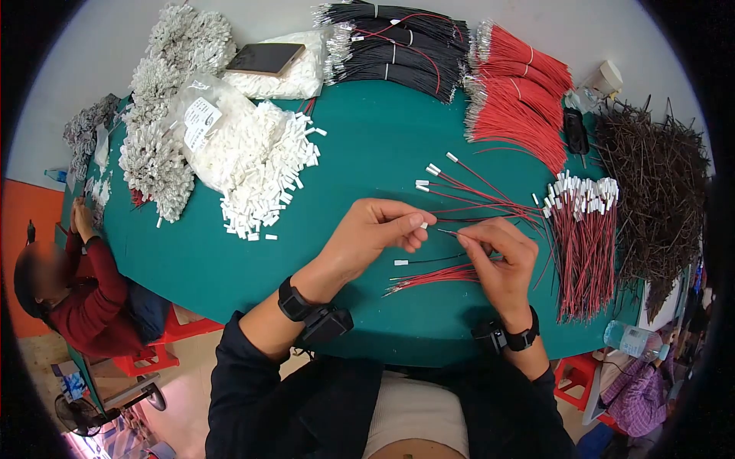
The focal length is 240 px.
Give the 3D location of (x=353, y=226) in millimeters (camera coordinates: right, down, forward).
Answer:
(-9, -7, 247)

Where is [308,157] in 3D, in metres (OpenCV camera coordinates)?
(-0.082, -0.118, 0.345)

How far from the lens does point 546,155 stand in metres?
0.321

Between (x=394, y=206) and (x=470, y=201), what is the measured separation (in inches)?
5.85

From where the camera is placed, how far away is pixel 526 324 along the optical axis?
0.230 metres

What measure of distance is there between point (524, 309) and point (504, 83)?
383mm

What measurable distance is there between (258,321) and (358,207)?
0.194 metres

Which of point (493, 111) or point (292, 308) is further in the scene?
point (493, 111)

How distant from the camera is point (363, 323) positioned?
0.333 meters

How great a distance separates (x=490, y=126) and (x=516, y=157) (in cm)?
7.2

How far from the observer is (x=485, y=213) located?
33.0 cm

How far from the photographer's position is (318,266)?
251 millimetres

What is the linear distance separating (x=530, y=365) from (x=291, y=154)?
48.7cm

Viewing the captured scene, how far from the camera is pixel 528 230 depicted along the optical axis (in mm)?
321

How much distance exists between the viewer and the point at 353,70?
327 mm

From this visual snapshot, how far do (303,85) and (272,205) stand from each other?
0.206 metres

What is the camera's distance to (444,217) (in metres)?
0.336

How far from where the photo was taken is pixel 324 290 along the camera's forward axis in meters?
0.261

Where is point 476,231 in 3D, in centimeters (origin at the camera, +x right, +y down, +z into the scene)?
(12.1, -0.3, 23.1)

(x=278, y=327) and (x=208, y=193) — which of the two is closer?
(x=278, y=327)
